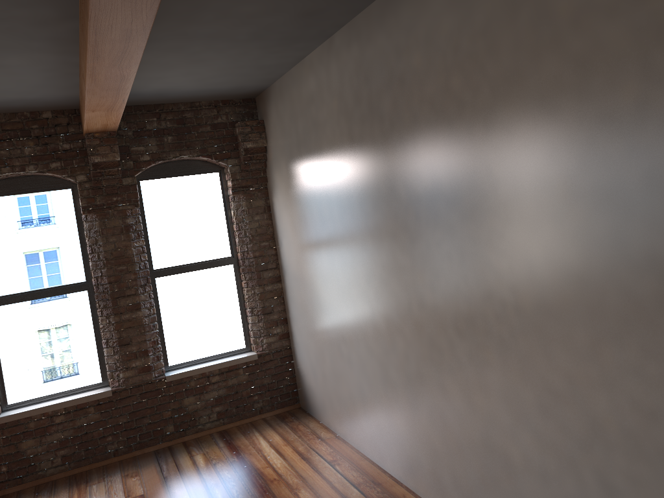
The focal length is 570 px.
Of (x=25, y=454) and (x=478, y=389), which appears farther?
(x=25, y=454)

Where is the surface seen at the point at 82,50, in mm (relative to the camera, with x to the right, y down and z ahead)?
(-1507, -1038, 3462)

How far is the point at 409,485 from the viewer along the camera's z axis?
4.21 meters

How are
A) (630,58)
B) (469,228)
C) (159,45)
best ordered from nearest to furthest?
(630,58)
(469,228)
(159,45)

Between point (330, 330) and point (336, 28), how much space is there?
2.59m

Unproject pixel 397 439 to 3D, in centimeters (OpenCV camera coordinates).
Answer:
(49, 162, 428)

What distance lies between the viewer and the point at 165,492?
15.5ft

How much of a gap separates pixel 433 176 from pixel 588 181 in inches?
43.5

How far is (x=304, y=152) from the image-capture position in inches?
202

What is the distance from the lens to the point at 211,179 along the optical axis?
6177mm

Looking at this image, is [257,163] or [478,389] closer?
[478,389]

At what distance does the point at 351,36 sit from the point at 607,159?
2.26 metres

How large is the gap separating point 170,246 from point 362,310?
2.46m

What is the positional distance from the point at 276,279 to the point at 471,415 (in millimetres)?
3241

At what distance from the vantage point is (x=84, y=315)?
561cm

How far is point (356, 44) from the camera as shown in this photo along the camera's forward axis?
3962 mm

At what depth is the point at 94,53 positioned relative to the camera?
3.06 m

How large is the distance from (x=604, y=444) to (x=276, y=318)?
413 cm

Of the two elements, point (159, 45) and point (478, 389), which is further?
point (159, 45)

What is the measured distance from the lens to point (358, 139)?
4141 mm

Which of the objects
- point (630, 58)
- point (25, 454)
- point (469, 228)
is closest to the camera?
point (630, 58)

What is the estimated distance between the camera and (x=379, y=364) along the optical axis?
4.37m

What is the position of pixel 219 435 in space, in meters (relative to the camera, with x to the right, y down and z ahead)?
(-1.14, 2.15, 5.80)
